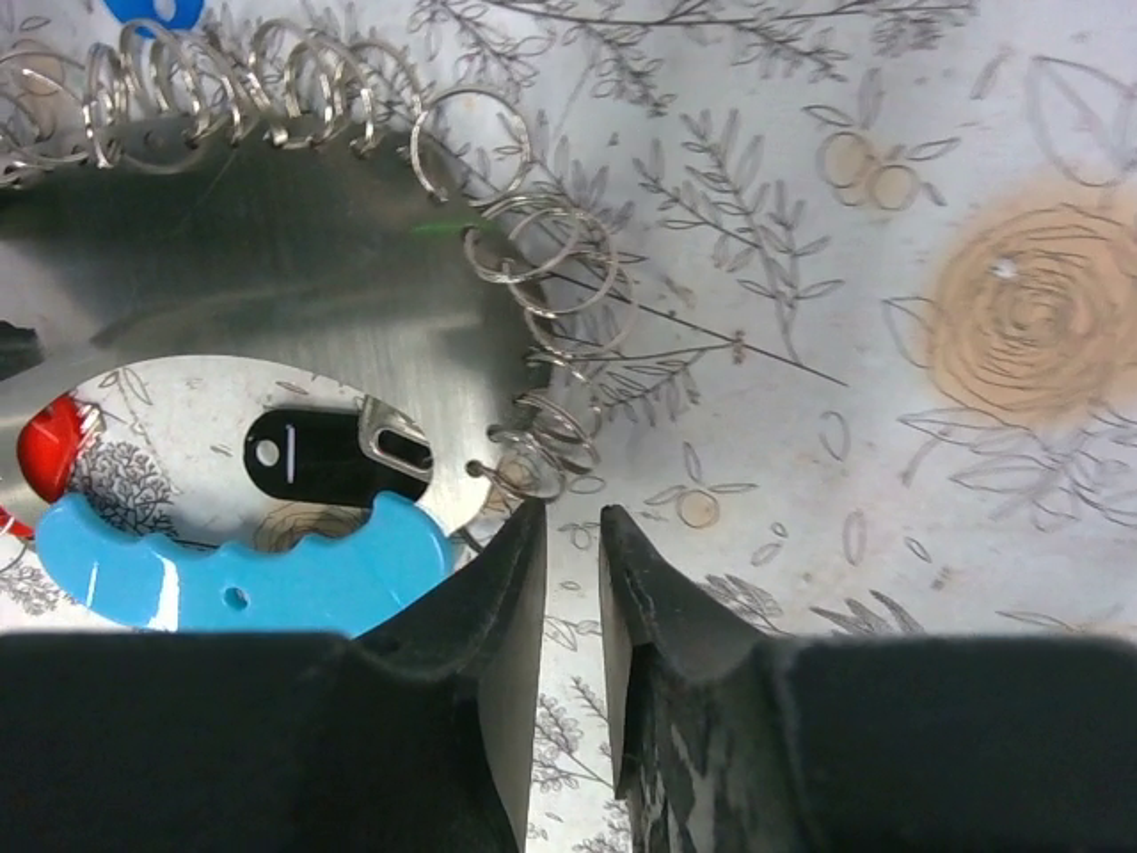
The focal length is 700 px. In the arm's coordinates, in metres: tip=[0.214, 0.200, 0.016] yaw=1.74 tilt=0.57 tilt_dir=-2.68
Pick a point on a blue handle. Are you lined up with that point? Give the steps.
Blue handle: at (333, 585)
Spot straight below the gripper: (581, 497)
Error right in the image ≈ -0.059 m
Error up in the image ≈ -0.022 m
Image right, in the arm's axes = (cos(yaw), sin(yaw)) = (cos(1.74), sin(1.74)) = (-0.168, 0.986)
Image up, in the arm's axes = (-sin(yaw), cos(yaw)) = (-0.986, -0.168)
Move = error right · image right + error up · image up = -0.059 · (-0.168, 0.986) + (-0.022) · (-0.986, -0.168) = (0.032, -0.054) m
Target = tip + move = (0.214, 0.200) + (0.032, -0.054) = (0.246, 0.146) m
Length of the move = √(0.032² + (-0.054)²) = 0.063 m
Lined up (within 0.02 m)? 0.063 ≥ 0.02, so no
